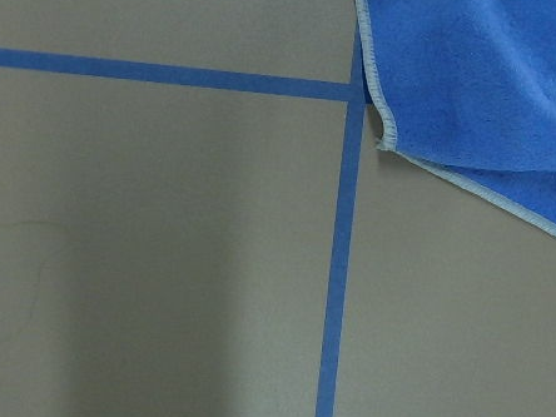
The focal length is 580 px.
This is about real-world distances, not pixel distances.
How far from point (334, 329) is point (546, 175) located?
0.15 metres

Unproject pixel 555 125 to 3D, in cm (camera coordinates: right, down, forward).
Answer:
(14.9, -4.5, 30.2)

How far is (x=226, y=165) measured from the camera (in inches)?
13.02

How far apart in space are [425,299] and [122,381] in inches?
7.08

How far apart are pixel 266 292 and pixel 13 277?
14.3cm

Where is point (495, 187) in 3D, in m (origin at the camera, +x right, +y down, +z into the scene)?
(0.125, -0.012, 0.324)

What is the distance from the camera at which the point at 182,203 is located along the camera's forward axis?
332 millimetres

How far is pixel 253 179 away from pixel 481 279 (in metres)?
0.14

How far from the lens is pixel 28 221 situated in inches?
13.27

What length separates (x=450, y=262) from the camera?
326 mm

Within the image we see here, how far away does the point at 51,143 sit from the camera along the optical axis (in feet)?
1.10

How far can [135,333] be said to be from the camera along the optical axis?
1.102ft

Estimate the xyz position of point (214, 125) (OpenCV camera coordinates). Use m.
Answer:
(-0.035, -0.046, 0.330)

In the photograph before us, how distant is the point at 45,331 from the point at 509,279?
26.6cm

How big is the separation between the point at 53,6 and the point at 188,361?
212mm

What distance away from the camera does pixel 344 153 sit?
1.076ft

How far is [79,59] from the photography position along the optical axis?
0.33 m

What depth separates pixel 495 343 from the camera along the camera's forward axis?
32.5cm
